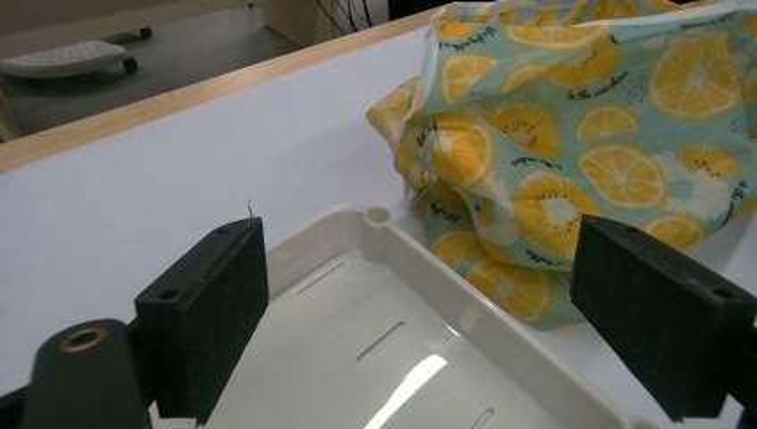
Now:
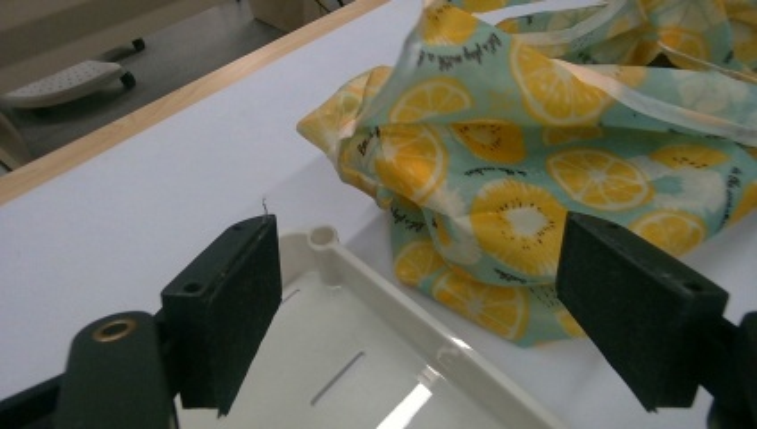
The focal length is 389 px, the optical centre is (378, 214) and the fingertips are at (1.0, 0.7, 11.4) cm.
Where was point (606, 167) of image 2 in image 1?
[629, 168]
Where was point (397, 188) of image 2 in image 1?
[449, 176]
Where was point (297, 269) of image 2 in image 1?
[342, 245]
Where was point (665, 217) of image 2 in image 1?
[673, 219]
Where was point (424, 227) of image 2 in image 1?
[463, 218]
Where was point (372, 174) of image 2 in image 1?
[428, 163]
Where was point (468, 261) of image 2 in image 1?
[505, 242]
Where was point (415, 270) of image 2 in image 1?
[451, 255]
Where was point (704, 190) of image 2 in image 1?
[711, 199]
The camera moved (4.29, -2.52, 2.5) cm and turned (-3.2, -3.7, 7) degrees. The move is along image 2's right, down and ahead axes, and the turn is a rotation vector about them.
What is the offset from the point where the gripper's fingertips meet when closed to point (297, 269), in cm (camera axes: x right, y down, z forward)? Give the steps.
In image 1: (342, 245)
Lens distortion: small
Without the rotation = (342, 245) rotated by (3.2, 3.7, -7) degrees = (370, 226)
Disparity in x = 370 - 297 = 73 px
Pixels from centre = 370 - 378 = -8 px
Depth = (focal length · move right - pixels from centre · move ahead) / disparity = (389 · 4.29 - (-8) · 2.5) / 73 = (1668.81 - (-20)) / 73 = 1688.81 / 73 = 23.1 cm
Right of the camera = (x - centre x) · depth / focal length = (297 - 378) · 23.1 / 389 = -4.8 cm
Down from the camera = (y - centre y) · depth / focal length = (269 - 214) · 23.1 / 389 = 3.3 cm
Offset = (right, down, depth) - fingertips = (-4.8, 3.3, 23.1) - (1.0, 0.7, 11.4) = (-5.8, 2.6, 11.7) cm
If I closed now, would that point be between the fingertips? no
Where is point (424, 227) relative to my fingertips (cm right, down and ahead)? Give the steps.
In image 1: (463, 218)
Lens distortion: small
Without the rotation = (463, 218) rotated by (3.2, 3.7, -7) degrees = (488, 184)
Disparity in x = 488 - 424 = 64 px
Pixels from centre = 488 - 378 = 110 px
Depth = (focal length · move right - pixels from centre · move ahead) / disparity = (389 · 4.29 - 110 · 2.5) / 64 = (1668.81 - 275) / 64 = 1393.81 / 64 = 21.8 cm
Right of the camera = (x - centre x) · depth / focal length = (424 - 378) · 21.8 / 389 = 2.6 cm
Down from the camera = (y - centre y) · depth / focal length = (227 - 214) · 21.8 / 389 = 0.7 cm
Offset = (right, down, depth) - fingertips = (2.6, 0.7, 21.8) - (1.0, 0.7, 11.4) = (1.6, 0.0, 10.4) cm
If I closed now, would that point be between the fingertips? no
